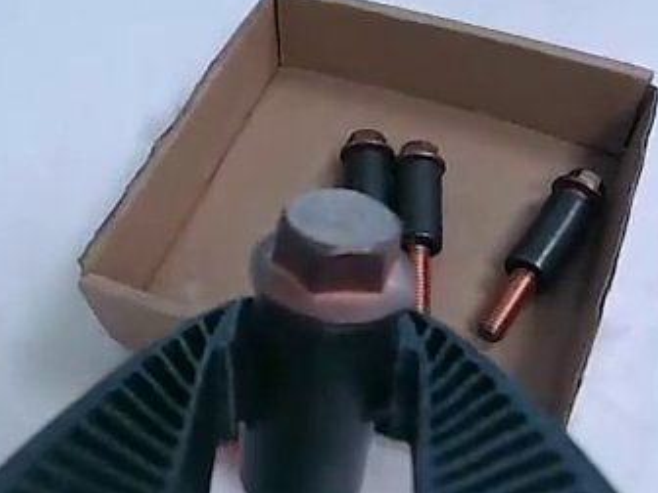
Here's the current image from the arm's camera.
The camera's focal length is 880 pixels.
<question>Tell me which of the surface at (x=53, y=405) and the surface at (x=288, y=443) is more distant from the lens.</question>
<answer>The surface at (x=53, y=405).</answer>
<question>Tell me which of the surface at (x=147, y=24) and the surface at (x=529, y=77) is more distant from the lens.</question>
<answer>The surface at (x=147, y=24).</answer>
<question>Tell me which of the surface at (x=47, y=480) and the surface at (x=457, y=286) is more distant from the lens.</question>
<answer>The surface at (x=457, y=286).</answer>
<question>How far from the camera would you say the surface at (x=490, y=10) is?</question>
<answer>0.394 metres.</answer>
